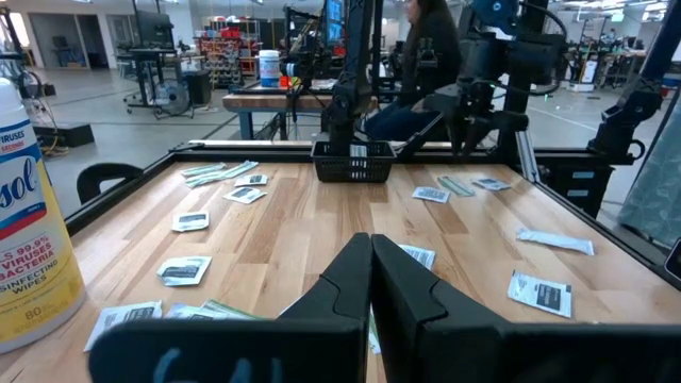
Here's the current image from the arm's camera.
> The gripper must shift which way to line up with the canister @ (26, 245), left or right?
left
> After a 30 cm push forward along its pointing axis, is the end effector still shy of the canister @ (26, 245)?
no
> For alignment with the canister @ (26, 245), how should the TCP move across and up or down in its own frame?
left 26.6 cm, down 7.7 cm
